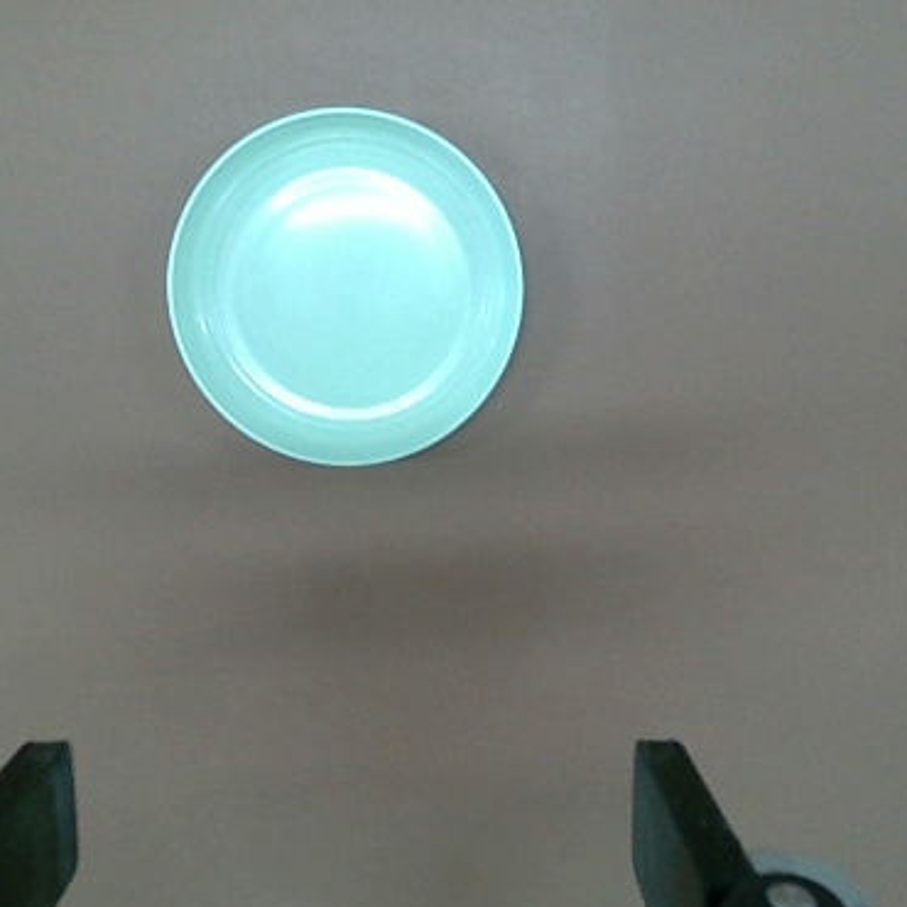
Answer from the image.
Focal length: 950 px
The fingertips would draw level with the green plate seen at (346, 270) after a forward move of 39cm.
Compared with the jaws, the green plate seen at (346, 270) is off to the left.
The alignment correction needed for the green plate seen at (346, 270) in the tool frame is 3cm left and 10cm up.
